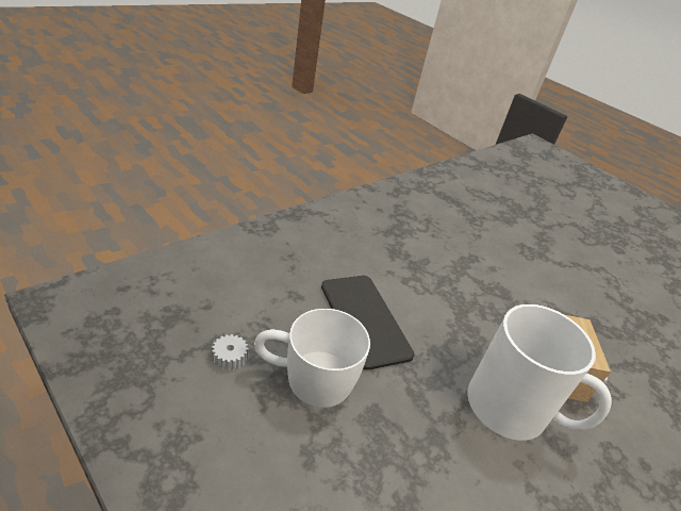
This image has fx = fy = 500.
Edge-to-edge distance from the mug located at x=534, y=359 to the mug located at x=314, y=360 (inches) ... 5
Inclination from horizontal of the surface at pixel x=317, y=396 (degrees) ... 83
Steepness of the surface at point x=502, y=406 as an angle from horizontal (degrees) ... 90
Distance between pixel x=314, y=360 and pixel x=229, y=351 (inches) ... 4
